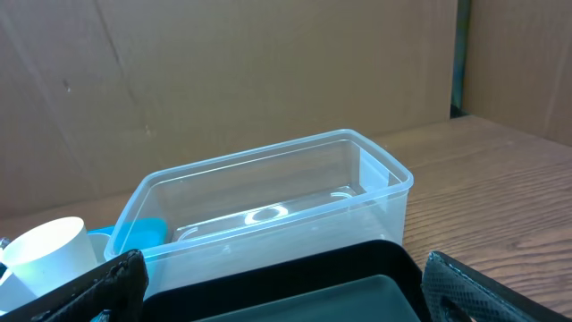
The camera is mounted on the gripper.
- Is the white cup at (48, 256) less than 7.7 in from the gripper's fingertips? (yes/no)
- no
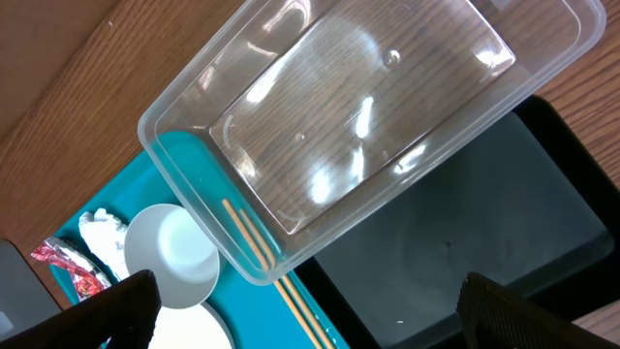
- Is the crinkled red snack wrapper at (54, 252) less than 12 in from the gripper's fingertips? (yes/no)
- no
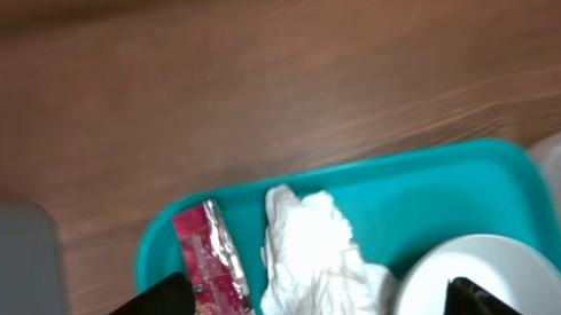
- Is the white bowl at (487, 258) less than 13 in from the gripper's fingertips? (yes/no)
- yes
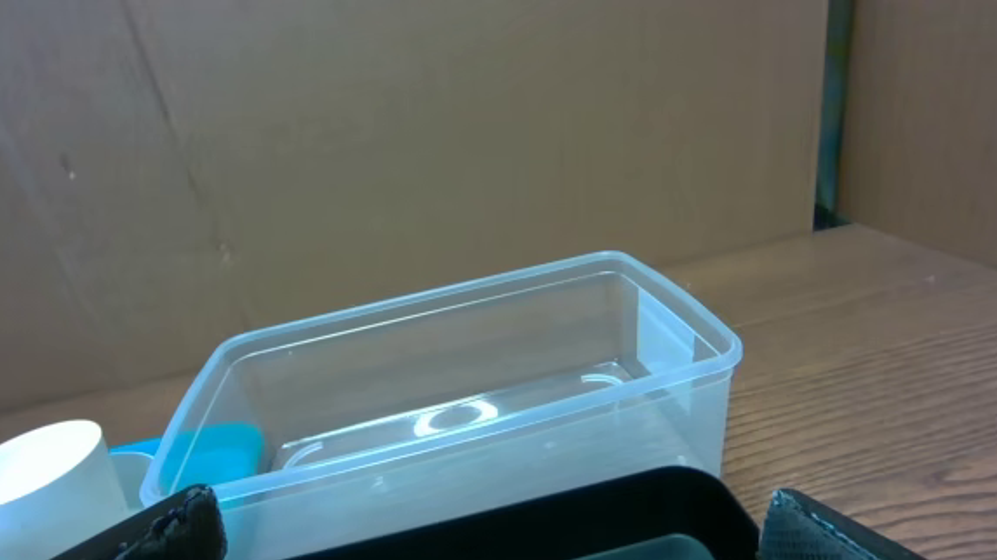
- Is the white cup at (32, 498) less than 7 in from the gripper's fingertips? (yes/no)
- no
